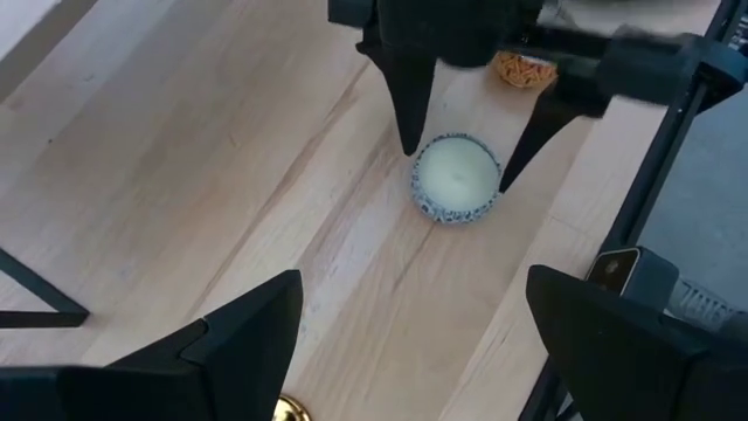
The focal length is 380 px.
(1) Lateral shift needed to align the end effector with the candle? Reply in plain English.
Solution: Seen from the wrist camera, the candle is offset from the fingertips by 45 mm to the right.
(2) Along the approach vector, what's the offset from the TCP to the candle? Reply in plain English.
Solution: The fingertips would come level with the candle after a forward move of 164 mm.
